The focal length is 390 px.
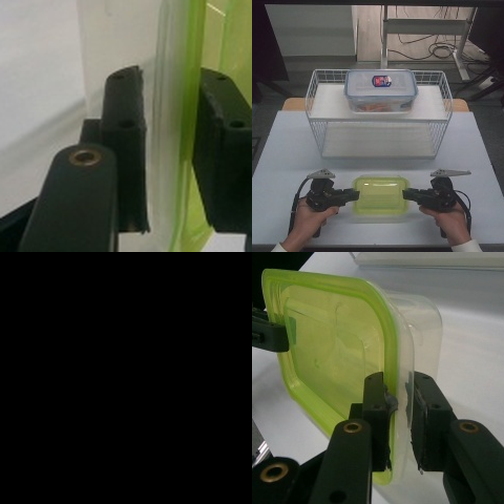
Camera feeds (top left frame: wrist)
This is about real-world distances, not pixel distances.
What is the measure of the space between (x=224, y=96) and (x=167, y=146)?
21 mm

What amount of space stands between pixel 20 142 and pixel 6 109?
0.016 metres

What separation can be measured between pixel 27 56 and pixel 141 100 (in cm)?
10.5

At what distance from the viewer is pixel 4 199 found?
0.500 feet

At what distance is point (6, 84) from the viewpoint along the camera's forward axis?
173mm

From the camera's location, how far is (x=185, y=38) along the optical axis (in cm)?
9.2

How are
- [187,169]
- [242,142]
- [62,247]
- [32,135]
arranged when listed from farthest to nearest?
1. [32,135]
2. [187,169]
3. [242,142]
4. [62,247]

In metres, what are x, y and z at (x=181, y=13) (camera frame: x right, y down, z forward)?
(0.013, -0.027, 0.090)

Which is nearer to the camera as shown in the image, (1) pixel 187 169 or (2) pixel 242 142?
(2) pixel 242 142

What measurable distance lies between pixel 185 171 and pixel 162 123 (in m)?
0.015

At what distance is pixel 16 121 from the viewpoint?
168 millimetres

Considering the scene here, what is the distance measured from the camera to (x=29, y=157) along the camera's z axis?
164 mm

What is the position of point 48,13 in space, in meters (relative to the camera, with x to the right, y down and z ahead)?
(-0.040, -0.059, 0.201)

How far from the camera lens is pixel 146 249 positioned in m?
0.170

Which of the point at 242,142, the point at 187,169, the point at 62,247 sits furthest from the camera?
the point at 187,169

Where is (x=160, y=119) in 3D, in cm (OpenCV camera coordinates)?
(0.9, -0.2, 10.3)

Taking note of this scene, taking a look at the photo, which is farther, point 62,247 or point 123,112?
point 123,112

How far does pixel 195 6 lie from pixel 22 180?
10.4 cm

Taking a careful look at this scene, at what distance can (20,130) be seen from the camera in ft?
0.549

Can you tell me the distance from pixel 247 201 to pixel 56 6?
0.159m

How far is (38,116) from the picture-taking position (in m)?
0.174

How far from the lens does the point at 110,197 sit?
65 mm
